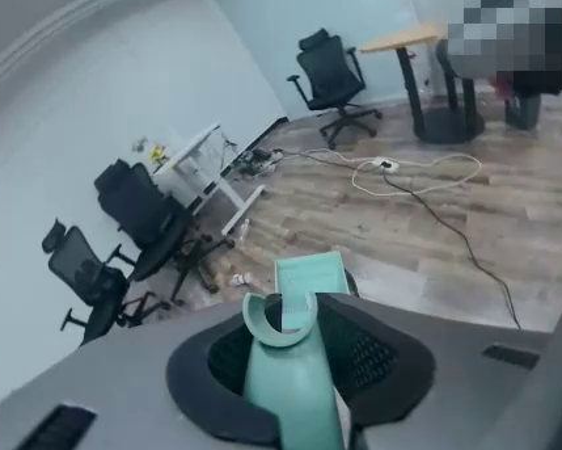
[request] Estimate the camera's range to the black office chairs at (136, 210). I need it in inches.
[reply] Roughly 57.0in.
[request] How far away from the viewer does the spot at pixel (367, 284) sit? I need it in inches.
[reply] It's roughly 34.3in from the lens.
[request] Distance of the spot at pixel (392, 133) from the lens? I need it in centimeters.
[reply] Maybe 144.3cm.
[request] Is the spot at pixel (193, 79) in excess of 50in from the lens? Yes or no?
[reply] yes
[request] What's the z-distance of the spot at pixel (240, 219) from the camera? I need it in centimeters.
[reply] Roughly 178.1cm.
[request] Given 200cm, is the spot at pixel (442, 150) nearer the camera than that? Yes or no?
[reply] yes
